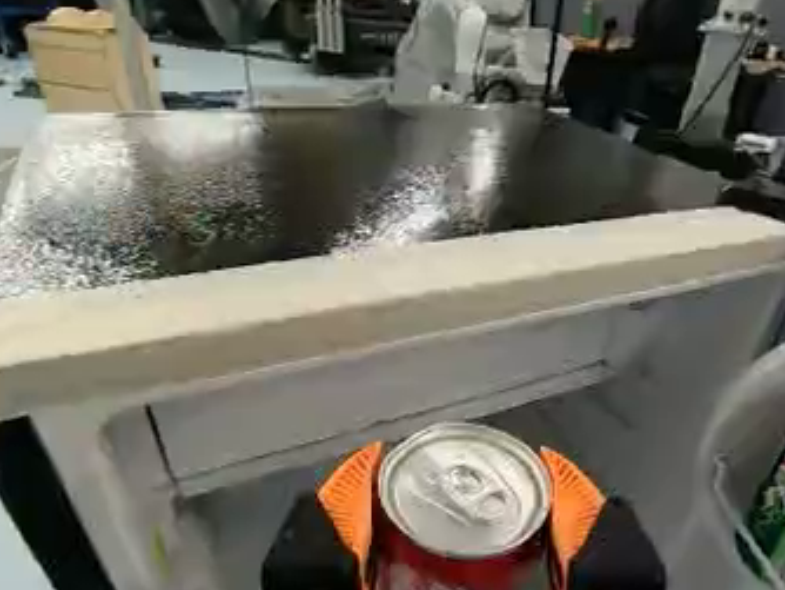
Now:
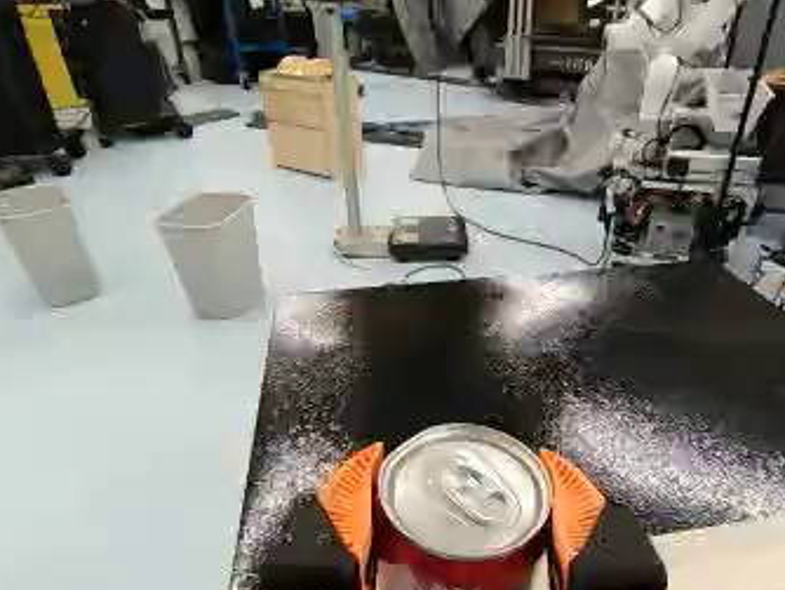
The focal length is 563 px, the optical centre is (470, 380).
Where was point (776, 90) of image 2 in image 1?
[575, 49]
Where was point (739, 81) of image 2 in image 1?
[541, 37]
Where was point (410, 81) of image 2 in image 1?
[214, 54]
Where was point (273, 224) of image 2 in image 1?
hidden
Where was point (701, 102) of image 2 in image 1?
[511, 62]
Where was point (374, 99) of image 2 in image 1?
[174, 71]
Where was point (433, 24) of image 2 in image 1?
out of view
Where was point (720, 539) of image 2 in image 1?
[549, 233]
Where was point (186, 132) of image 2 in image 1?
out of view
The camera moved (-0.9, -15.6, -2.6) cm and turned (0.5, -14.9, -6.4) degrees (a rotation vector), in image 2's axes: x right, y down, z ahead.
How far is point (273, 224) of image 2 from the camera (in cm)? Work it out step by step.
Same point in image 1: hidden, so can't triangulate
Depth by eye ≈ 287.9 cm
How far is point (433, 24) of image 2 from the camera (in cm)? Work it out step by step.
Same point in image 1: out of view, so can't triangulate
Depth by eye ≈ 682.9 cm
